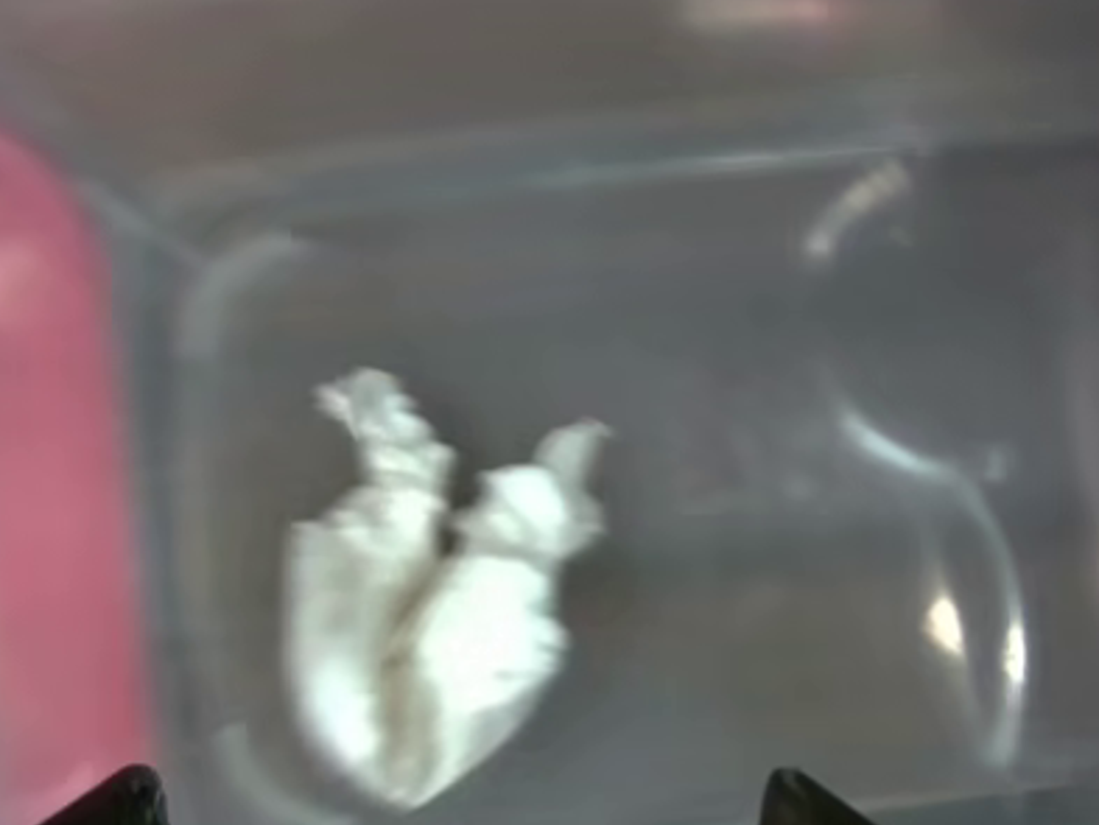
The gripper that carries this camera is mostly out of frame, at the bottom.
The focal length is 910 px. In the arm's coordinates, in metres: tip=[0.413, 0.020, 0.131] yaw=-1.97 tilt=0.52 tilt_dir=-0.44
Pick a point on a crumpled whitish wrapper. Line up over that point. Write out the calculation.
Crumpled whitish wrapper: at (429, 636)
Spot straight below the gripper: (451, 673)
Gap right in the image ≈ -0.005 m
Gap up in the image ≈ 0.009 m
Image right, in the arm's axes = (cos(yaw), sin(yaw)) = (cos(-1.97), sin(-1.97)) = (-0.389, -0.921)
Image up, in the arm's axes = (-sin(yaw), cos(yaw)) = (0.921, -0.389)
Move = gap right × image right + gap up × image up = -0.005 × (-0.389, -0.921) + 0.009 × (0.921, -0.389) = (0.010, 0.001) m
New position = tip + move = (0.413, 0.020) + (0.010, 0.001) = (0.423, 0.021) m
Distance to move = √(0.010² + 0.001²) = 0.010 m
Lined up before moving (within 0.02 m)? 0.010 < 0.02, so yes
